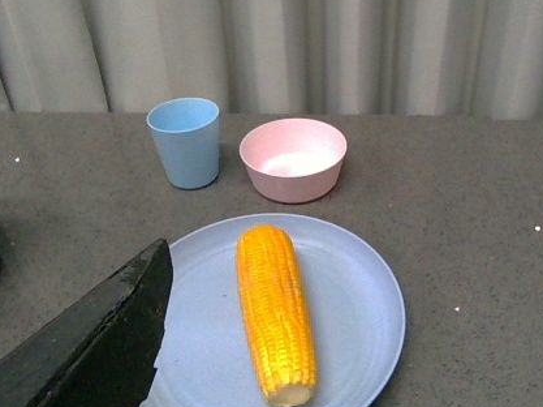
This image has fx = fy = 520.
Q: Is 20 centimetres more than the distance from the fingertips to the corn at (274, 305)?
A: no
